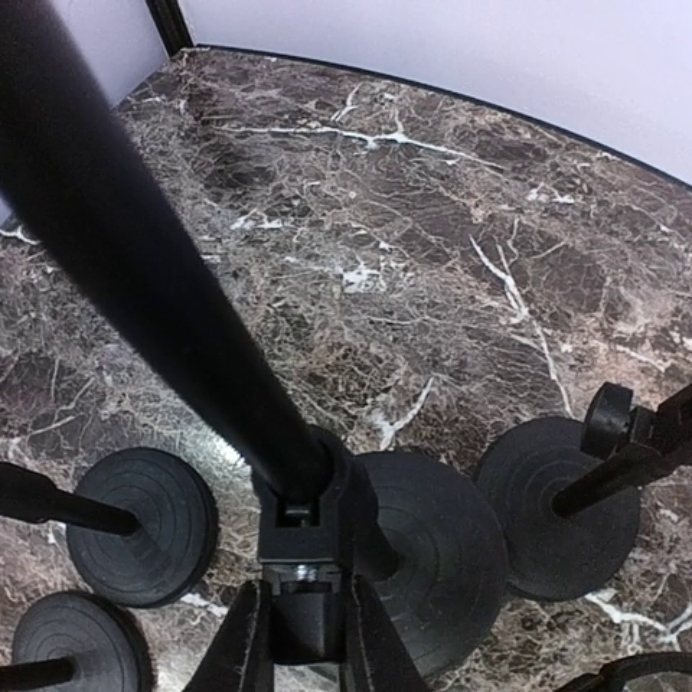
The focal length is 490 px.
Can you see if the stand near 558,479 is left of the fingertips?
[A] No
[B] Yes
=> [A] No
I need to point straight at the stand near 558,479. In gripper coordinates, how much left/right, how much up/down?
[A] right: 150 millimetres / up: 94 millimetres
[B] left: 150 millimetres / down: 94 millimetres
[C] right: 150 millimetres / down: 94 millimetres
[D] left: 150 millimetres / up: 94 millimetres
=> [C] right: 150 millimetres / down: 94 millimetres
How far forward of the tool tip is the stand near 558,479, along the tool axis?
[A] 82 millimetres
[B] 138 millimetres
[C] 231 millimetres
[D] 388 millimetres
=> [B] 138 millimetres
